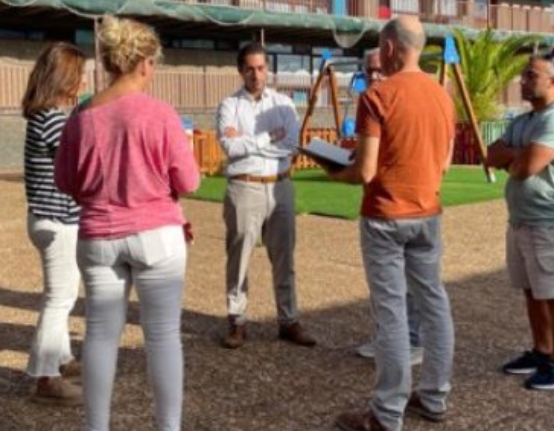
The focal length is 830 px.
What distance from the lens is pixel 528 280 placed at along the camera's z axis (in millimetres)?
4052

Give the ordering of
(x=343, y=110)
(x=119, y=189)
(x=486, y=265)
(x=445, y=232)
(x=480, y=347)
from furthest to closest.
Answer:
(x=343, y=110) → (x=445, y=232) → (x=486, y=265) → (x=480, y=347) → (x=119, y=189)

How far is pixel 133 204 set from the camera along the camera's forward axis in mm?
2921

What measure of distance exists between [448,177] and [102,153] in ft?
43.4

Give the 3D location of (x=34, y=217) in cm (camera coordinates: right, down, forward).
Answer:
(-111, 1, 387)

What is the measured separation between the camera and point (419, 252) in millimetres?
3446

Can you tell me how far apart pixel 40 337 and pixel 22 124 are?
1704 centimetres

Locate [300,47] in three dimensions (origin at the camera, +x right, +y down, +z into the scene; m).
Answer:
(0.78, -5.51, 27.33)

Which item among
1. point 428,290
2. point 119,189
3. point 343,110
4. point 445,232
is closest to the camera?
point 119,189

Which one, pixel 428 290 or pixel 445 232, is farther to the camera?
pixel 445 232

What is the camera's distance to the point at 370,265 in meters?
3.40

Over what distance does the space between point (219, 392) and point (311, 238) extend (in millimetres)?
4898

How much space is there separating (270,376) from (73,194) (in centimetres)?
169

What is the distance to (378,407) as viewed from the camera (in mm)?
3370

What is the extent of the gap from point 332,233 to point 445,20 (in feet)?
71.7

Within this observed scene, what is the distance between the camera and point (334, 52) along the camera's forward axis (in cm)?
2855

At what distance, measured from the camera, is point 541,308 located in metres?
4.06

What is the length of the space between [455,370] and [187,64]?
21.8 m

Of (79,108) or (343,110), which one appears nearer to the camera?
(79,108)

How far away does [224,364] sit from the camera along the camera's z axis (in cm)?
450

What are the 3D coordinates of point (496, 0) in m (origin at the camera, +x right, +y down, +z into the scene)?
(8.87, -8.65, 33.15)

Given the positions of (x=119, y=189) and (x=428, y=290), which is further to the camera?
(x=428, y=290)

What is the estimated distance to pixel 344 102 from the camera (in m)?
25.9
